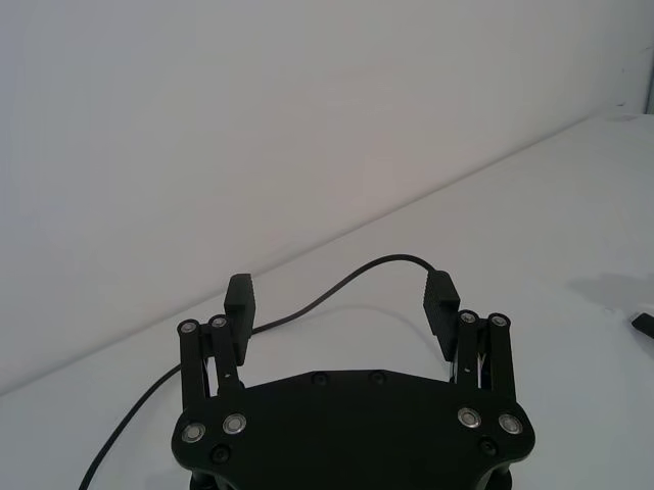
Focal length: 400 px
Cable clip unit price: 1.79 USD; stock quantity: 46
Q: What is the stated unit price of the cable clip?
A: 1.79 USD
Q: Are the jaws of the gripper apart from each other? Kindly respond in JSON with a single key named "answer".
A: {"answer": "yes"}
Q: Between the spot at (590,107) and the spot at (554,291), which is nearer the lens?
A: The spot at (554,291) is the nearer one.
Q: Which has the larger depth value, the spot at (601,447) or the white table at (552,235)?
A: The more distant is the white table at (552,235).
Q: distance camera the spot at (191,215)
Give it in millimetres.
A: Estimated at 393mm.
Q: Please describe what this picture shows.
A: The picture shows a black two-fingered robotic gripper over a white surface beside a white wall, with a thin black cable lying behind it and a small dark object at the right edge.
